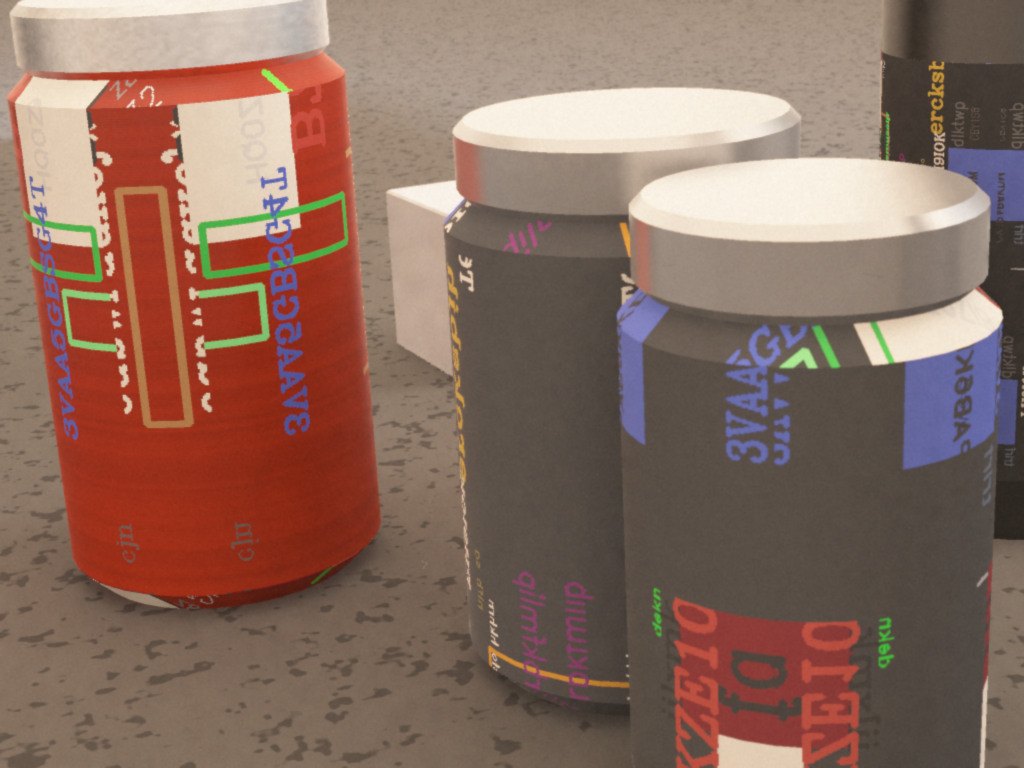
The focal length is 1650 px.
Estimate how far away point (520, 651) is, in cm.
32.5
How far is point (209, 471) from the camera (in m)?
0.366
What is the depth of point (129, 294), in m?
0.354
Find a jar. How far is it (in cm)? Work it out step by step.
Pixel: (809, 466)
Endpoints: (622, 463), (996, 463)
Apparent size = 996 − 622 = 374 px
Actual size ≈ 5.8 cm
Distance from the camera = focal length × actual size ÷ apparent size = 1650 × 5.8 ÷ 374 = 25.6 cm
